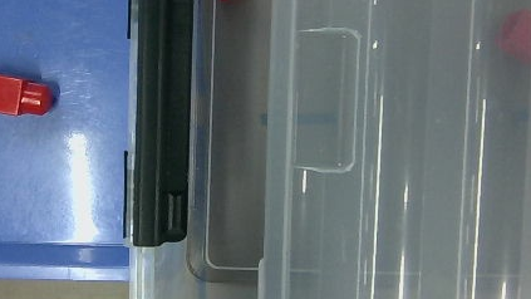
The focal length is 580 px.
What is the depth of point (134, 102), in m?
0.35
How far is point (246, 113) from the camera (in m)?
0.51
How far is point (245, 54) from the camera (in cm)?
50.8
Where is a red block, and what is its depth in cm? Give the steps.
Pixel: (5, 94)
Edges: (11, 115), (17, 77)
Apparent size = sqrt((17 - 11)^2 + (115 - 77)^2) = 38 px
Actual size: about 3.1 cm
Distance from the camera = focal length * actual size / apparent size = 580 * 3.1 / 38 = 47.3 cm
